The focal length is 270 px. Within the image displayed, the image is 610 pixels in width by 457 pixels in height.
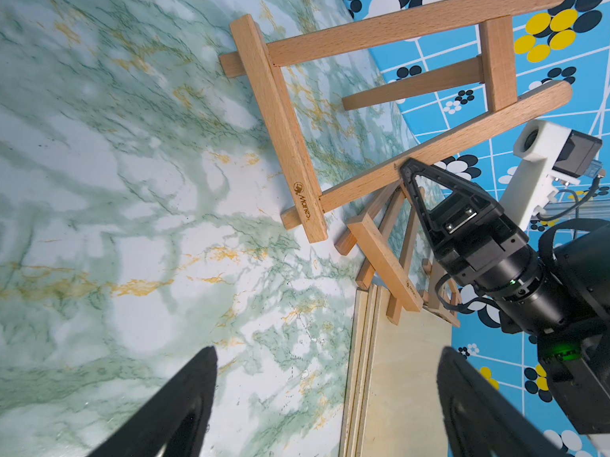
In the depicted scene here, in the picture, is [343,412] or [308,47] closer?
[308,47]

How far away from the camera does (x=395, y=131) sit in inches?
22.33

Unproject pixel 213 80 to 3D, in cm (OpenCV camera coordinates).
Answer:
(-8.4, -12.9, 24.6)

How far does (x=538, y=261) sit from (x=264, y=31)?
1.166ft

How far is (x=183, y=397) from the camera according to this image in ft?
0.264

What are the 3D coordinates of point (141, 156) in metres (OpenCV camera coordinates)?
(-0.121, -0.051, 0.204)

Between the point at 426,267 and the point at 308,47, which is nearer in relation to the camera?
the point at 308,47

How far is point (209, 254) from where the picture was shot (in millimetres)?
243

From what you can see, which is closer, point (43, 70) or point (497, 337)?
point (43, 70)

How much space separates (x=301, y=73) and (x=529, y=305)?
346 millimetres

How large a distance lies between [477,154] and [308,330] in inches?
25.80

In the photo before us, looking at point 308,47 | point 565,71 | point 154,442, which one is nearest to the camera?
point 154,442

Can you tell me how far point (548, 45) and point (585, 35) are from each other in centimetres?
4.8

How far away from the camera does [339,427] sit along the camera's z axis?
37.8 centimetres

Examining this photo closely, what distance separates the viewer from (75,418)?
18.0 centimetres

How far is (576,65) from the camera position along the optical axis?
429mm

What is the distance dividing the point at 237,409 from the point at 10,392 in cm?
15.8

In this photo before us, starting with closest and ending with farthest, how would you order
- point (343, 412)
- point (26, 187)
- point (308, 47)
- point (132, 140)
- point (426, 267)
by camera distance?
point (26, 187) < point (132, 140) < point (308, 47) < point (343, 412) < point (426, 267)

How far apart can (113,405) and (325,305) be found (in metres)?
0.229

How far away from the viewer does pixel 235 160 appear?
263 millimetres

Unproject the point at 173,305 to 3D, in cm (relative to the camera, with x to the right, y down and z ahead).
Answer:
(-10.3, 5.6, 22.0)

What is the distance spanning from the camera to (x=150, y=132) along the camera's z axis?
208 millimetres

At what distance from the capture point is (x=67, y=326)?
17.6 centimetres
